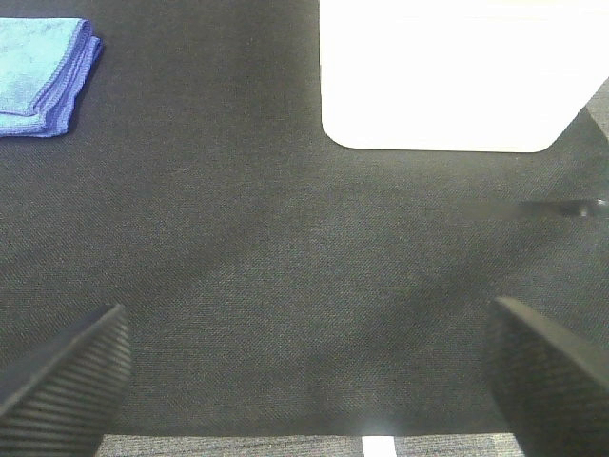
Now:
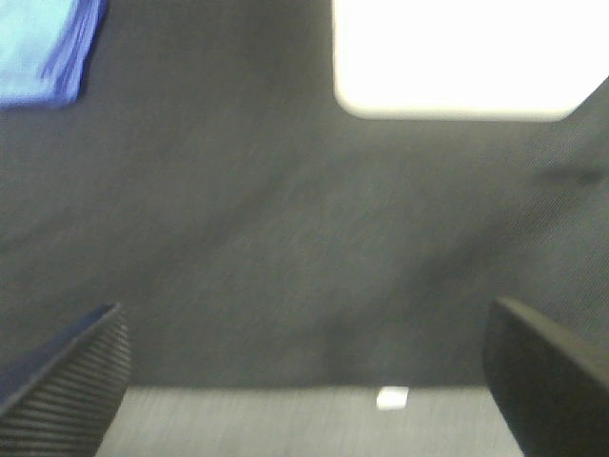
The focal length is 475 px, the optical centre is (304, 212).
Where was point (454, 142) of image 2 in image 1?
[436, 178]
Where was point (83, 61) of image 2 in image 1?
[75, 98]
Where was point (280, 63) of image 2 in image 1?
[267, 104]
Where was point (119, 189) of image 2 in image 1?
[102, 220]
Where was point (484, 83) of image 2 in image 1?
[463, 121]
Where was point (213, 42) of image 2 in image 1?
[204, 84]
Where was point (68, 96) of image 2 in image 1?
[58, 129]
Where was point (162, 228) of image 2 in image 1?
[143, 258]
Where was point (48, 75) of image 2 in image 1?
[38, 110]
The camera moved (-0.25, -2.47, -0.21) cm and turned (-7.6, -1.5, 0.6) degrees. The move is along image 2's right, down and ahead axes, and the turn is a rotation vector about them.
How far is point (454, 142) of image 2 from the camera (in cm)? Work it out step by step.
Match in image 1: (436, 178)
Lens distortion: small
With the camera's turn undone = (436, 178) rotated by (7.6, 1.5, -0.6) degrees = (451, 112)
Parallax in y = 112 - 142 = -30 px
Pixels from centre = 112 - 212 = -100 px
Depth = (focal length * move down - pixels from centre * move ahead) / parallax = (475 * (-2.47) - (-100) * (-0.21)) / (-30) = (-1173.25 - 21) / (-30) = -1194.25 / (-30) = 39.8 cm
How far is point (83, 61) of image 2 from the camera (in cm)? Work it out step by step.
Match in image 1: (75, 98)
Lens distortion: small
With the camera's turn undone = (75, 98) rotated by (7.6, 1.5, -0.6) degrees = (80, 33)
Parallax in y = 33 - 61 = -28 px
Pixels from centre = 33 - 212 = -179 px
Depth = (focal length * move down - pixels from centre * move ahead) / parallax = (475 * (-2.47) - (-179) * (-0.21)) / (-28) = (-1173.25 - 37.59) / (-28) = -1210.84 / (-28) = 43.2 cm
